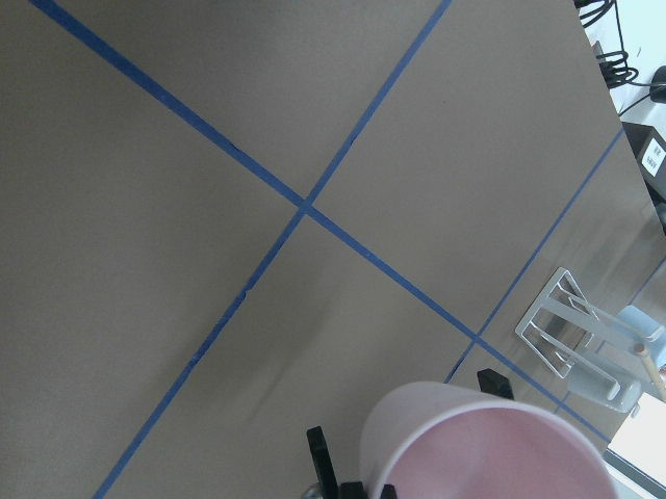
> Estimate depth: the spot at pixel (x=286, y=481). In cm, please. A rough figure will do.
about 61 cm
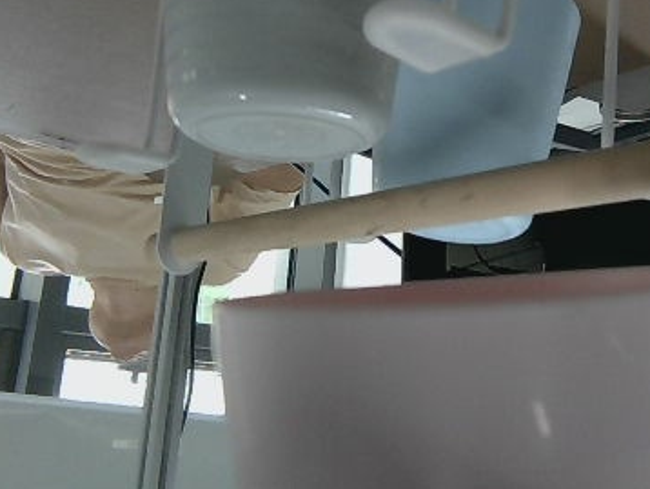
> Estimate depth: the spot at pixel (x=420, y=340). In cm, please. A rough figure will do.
about 10 cm
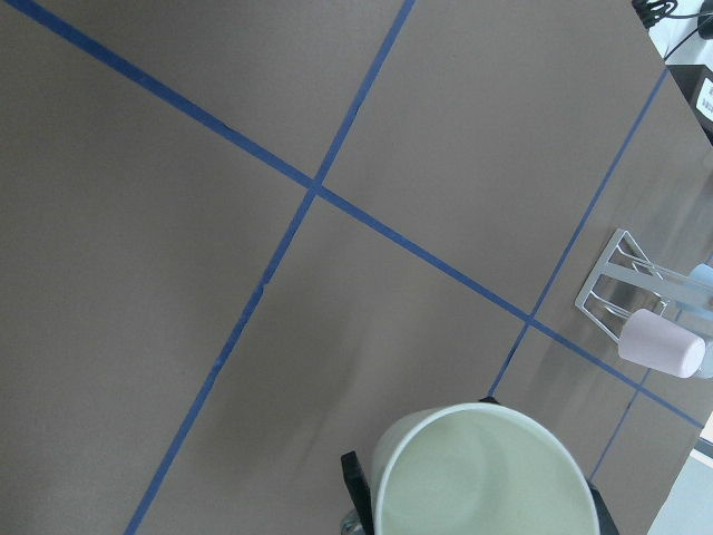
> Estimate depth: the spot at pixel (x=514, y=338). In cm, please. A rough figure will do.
about 71 cm
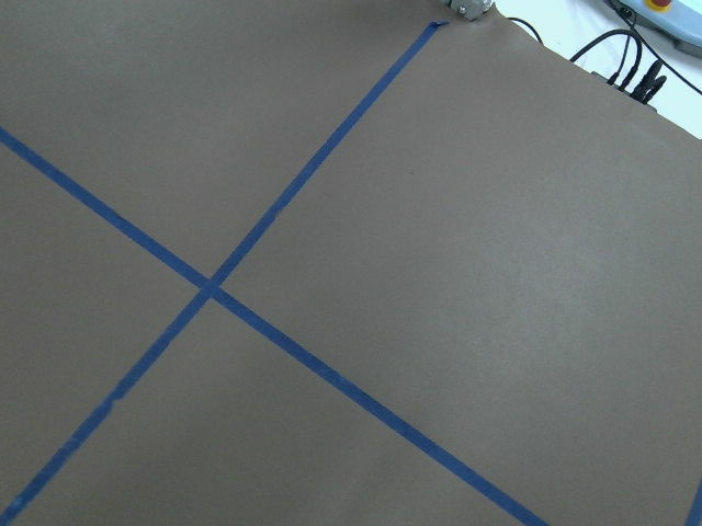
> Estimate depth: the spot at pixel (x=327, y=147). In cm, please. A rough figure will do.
about 45 cm
